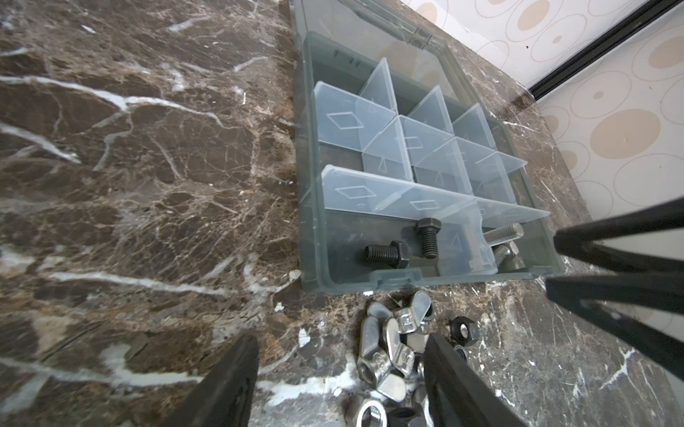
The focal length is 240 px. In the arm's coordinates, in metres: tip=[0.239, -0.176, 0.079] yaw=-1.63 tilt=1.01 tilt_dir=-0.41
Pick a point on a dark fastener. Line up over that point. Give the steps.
Dark fastener: pixel (393, 255)
Going straight down, the gripper lands at: (280, 347)
Error right in the picture ≈ 0.081 m
Error up in the picture ≈ 0.062 m
Picture right, in the arm's axes = (cos(yaw), sin(yaw)) = (cos(-1.63), sin(-1.63)) = (-0.059, -0.998)
Picture up, in the arm's axes = (-sin(yaw), cos(yaw)) = (0.998, -0.059)
Move = error right × picture right + error up × picture up = 0.081 × (-0.059, -0.998) + 0.062 × (0.998, -0.059) = (0.057, -0.084) m
New position = tip + move = (0.239, -0.176) + (0.057, -0.084) = (0.296, -0.260) m
Distance to move = √(0.057² + (-0.084)²) = 0.102 m
Lined up to begin with (within 0.02 m)? 0.102 ≥ 0.02, so no
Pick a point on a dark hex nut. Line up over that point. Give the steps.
Dark hex nut: pixel (464, 328)
Going straight down, the gripper lands at: (280, 347)
Error right in the picture ≈ 0.164 m
Error up in the picture ≈ 0.012 m
Picture right, in the arm's axes = (cos(yaw), sin(yaw)) = (cos(-1.63), sin(-1.63)) = (-0.059, -0.998)
Picture up, in the arm's axes = (-sin(yaw), cos(yaw)) = (0.998, -0.059)
Move = error right × picture right + error up × picture up = 0.164 × (-0.059, -0.998) + 0.012 × (0.998, -0.059) = (0.002, -0.164) m
New position = tip + move = (0.239, -0.176) + (0.002, -0.164) = (0.241, -0.340) m
Distance to move = √(0.002² + (-0.164)²) = 0.164 m
Lined up to begin with (within 0.02 m)? 0.164 ≥ 0.02, so no
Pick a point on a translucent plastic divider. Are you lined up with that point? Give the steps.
Translucent plastic divider: pixel (431, 113)
Going straight down, the gripper lands at: (280, 347)
Error right in the picture ≈ 0.131 m
Error up in the picture ≈ 0.211 m
Picture right, in the arm's axes = (cos(yaw), sin(yaw)) = (cos(-1.63), sin(-1.63)) = (-0.059, -0.998)
Picture up, in the arm's axes = (-sin(yaw), cos(yaw)) = (0.998, -0.059)
Move = error right × picture right + error up × picture up = 0.131 × (-0.059, -0.998) + 0.211 × (0.998, -0.059) = (0.203, -0.143) m
New position = tip + move = (0.239, -0.176) + (0.203, -0.143) = (0.442, -0.319) m
Distance to move = √(0.203² + (-0.143)²) = 0.248 m
Lined up (within 0.02 m)? 0.248 ≥ 0.02, so no
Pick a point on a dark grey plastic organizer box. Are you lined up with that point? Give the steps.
Dark grey plastic organizer box: pixel (400, 144)
Going straight down, the gripper lands at: (280, 347)
Error right in the picture ≈ 0.066 m
Error up in the picture ≈ 0.136 m
Picture right, in the arm's axes = (cos(yaw), sin(yaw)) = (cos(-1.63), sin(-1.63)) = (-0.059, -0.998)
Picture up, in the arm's axes = (-sin(yaw), cos(yaw)) = (0.998, -0.059)
Move = error right × picture right + error up × picture up = 0.066 × (-0.059, -0.998) + 0.136 × (0.998, -0.059) = (0.132, -0.074) m
New position = tip + move = (0.239, -0.176) + (0.132, -0.074) = (0.371, -0.250) m
Distance to move = √(0.132² + (-0.074)²) = 0.151 m
Lined up (within 0.02 m)? 0.151 ≥ 0.02, so no
